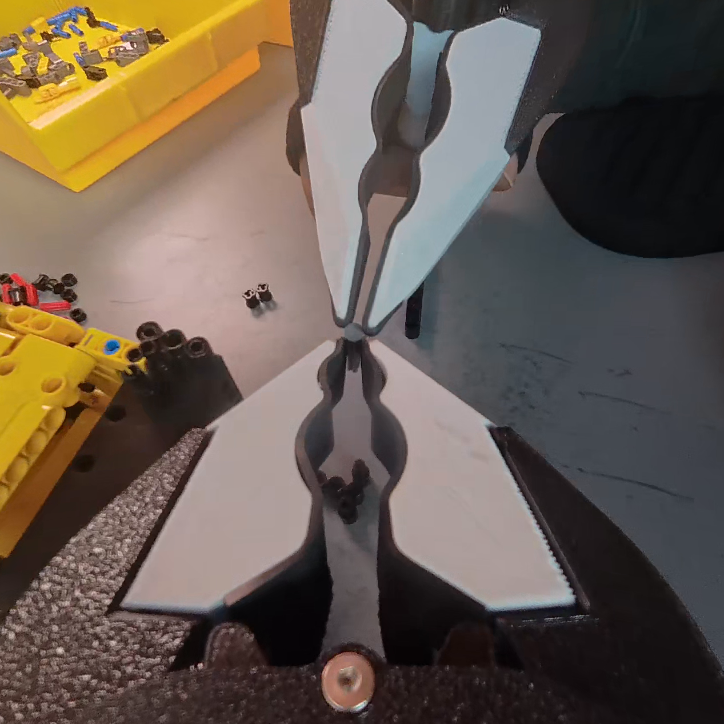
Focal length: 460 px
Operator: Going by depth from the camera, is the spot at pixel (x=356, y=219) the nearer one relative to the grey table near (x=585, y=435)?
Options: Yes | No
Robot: Yes
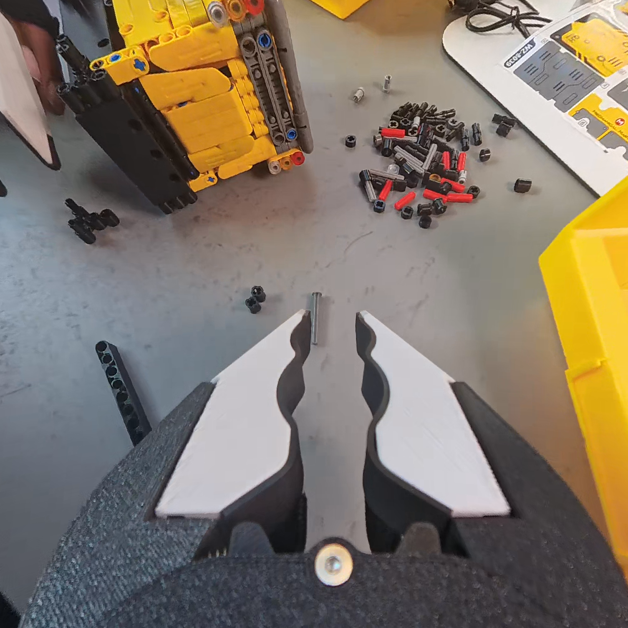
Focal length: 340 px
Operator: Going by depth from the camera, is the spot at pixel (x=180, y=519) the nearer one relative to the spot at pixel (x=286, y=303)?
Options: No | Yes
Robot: Yes
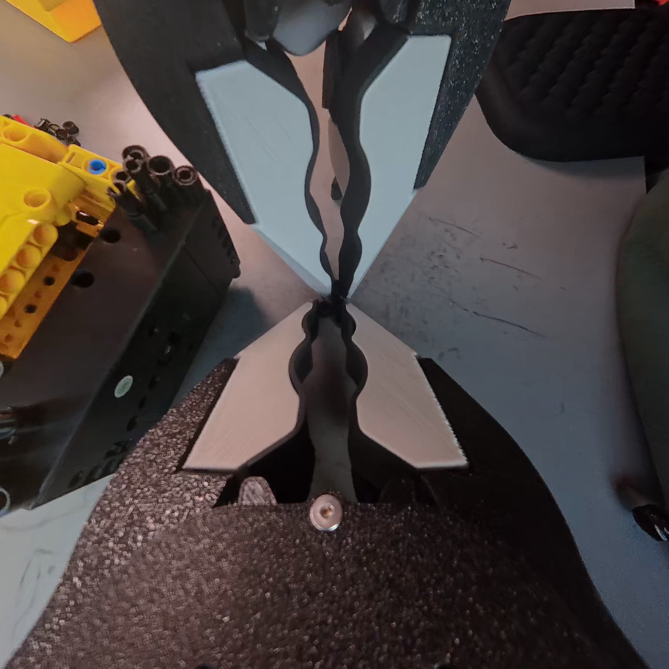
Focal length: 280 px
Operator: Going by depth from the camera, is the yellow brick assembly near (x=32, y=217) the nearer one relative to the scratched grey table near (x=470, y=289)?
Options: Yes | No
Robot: Yes
